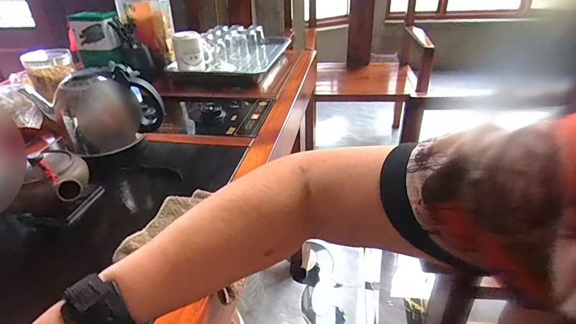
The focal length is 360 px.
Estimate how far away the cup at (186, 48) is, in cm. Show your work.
Edges: (188, 30), (188, 71)
Actual size ≈ 10.8 cm
Size in the image = 71 − 30 = 41 px
Distance = focal length × actual size ÷ size in the image = 360 × 10.8 ÷ 41 = 94.8 cm
